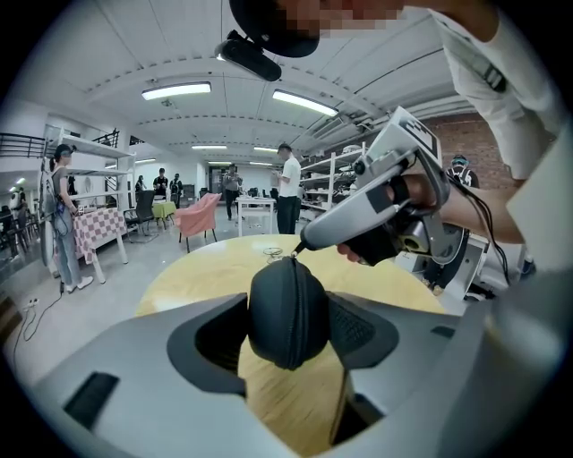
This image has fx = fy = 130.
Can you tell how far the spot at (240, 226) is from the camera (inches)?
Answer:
81.4
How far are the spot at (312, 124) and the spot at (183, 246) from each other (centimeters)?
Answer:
420.2
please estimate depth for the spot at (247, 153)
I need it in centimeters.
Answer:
505.2
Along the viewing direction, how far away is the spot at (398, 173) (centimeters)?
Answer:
9.5
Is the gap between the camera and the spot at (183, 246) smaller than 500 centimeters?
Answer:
Yes.
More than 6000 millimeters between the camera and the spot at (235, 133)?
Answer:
No.
